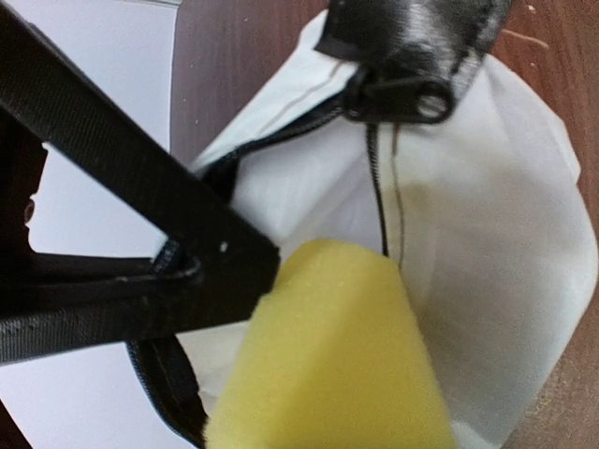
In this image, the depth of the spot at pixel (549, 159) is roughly 9 cm.
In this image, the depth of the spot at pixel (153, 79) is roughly 54 cm.
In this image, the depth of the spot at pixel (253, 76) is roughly 29 cm.
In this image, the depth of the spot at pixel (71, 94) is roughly 3 cm.
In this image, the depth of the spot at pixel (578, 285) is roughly 9 cm.
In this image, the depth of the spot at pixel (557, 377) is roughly 11 cm.
